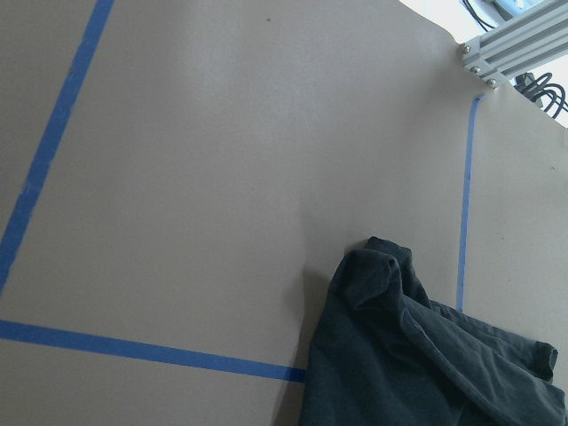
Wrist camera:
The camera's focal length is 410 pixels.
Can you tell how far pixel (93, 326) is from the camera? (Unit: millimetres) 256 mm.
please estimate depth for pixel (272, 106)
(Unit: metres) 0.349 m.
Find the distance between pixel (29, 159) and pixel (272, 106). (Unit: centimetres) 18.4 cm.
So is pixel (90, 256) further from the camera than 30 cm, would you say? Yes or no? No.
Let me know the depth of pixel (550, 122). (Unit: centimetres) 59.4 cm.
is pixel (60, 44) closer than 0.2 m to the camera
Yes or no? No.
